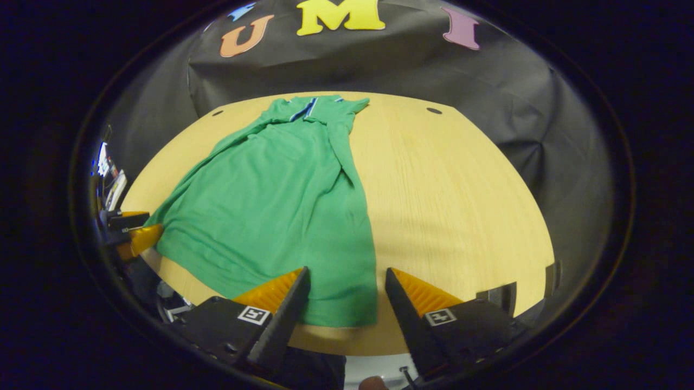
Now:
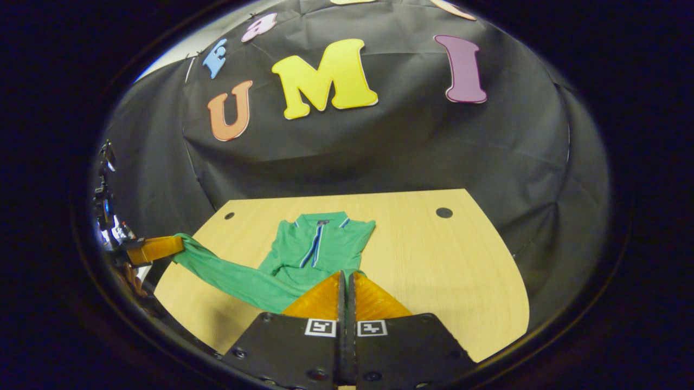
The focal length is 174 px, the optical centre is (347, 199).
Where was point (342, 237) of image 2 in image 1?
[336, 105]
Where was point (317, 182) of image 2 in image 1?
[313, 84]
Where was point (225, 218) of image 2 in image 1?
[213, 115]
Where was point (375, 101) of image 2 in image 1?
[382, 27]
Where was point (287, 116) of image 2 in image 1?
[299, 33]
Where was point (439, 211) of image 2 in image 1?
[429, 109]
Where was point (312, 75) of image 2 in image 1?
[332, 8]
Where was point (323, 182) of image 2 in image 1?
[319, 83]
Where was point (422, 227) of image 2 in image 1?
[414, 112]
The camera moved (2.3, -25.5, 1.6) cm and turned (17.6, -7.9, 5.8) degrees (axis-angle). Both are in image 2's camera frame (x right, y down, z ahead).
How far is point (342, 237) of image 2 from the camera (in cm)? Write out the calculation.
In image 1: (336, 105)
Lens distortion: too large to triangulate
Estimated depth: about 44.6 cm
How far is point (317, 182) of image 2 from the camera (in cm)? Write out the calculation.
In image 1: (313, 84)
Lens distortion: too large to triangulate
Estimated depth: about 69.1 cm
